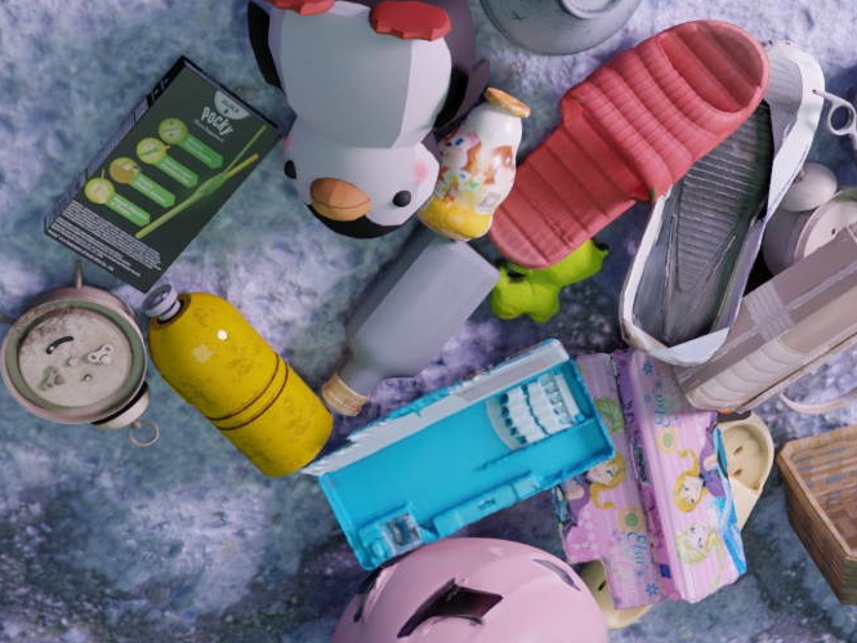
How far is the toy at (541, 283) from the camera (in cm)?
93.7
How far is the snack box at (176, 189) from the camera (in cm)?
80.3
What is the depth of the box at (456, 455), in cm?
93.6
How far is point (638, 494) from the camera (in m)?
0.97
